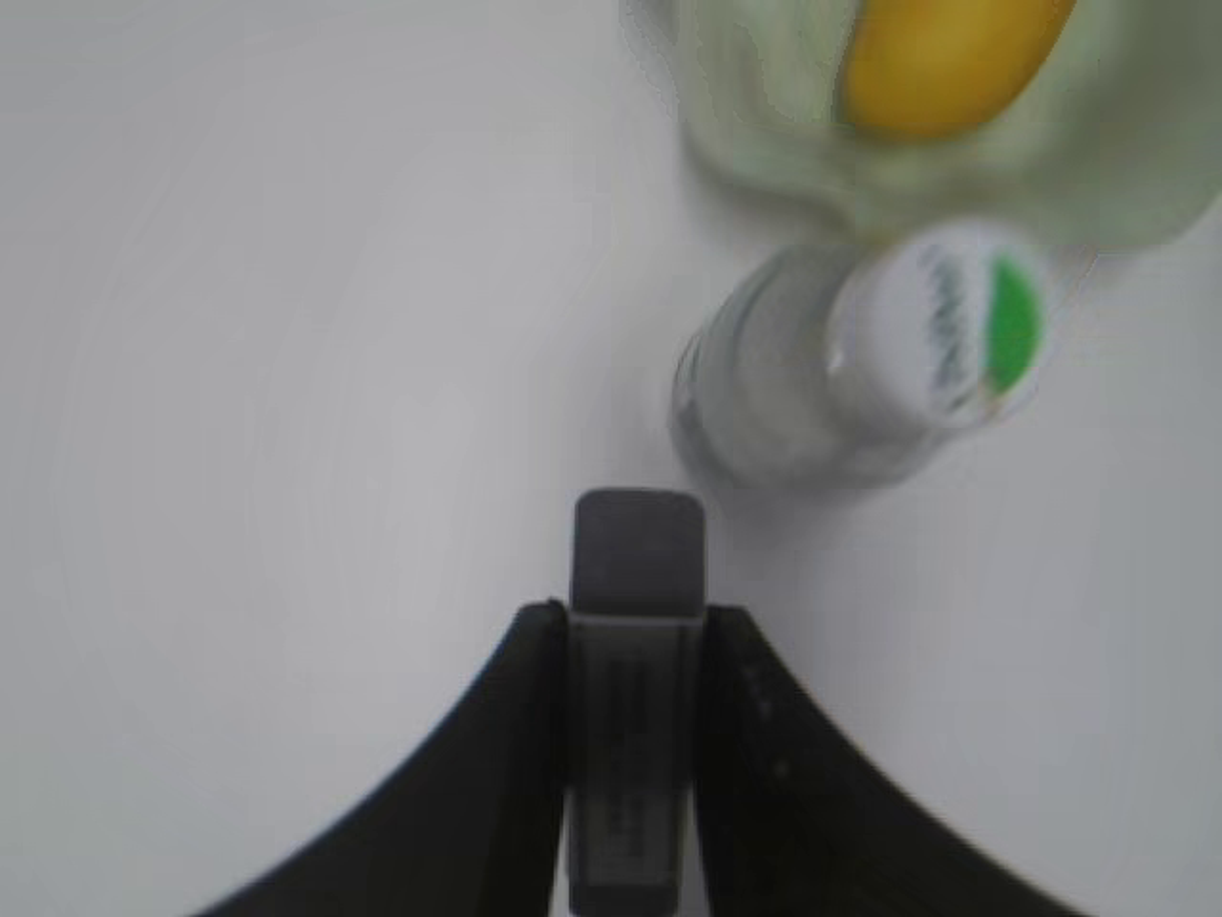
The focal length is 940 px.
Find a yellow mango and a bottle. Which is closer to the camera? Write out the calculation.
Yellow mango: at (936, 67), depth ≈ 27.4 cm
Bottle: at (850, 358), depth ≈ 16.2 cm
Compare the depths: 16.2 < 27.4
Closer: bottle
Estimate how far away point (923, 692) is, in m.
0.309
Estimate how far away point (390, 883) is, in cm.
6.4
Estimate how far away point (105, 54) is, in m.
0.304
